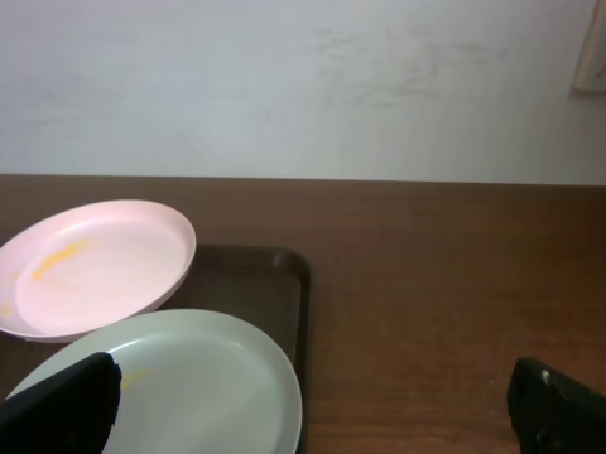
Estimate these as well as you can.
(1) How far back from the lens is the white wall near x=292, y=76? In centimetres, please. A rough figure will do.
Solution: About 55 cm from the camera.
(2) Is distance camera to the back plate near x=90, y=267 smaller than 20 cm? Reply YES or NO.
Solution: NO
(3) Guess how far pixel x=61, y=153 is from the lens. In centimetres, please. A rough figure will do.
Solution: It's roughly 62 cm from the lens.
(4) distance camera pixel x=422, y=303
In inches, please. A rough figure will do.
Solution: Roughly 15 in from the viewpoint.
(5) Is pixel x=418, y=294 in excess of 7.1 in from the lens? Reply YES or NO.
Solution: YES
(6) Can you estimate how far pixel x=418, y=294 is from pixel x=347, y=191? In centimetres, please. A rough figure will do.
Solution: 24 cm
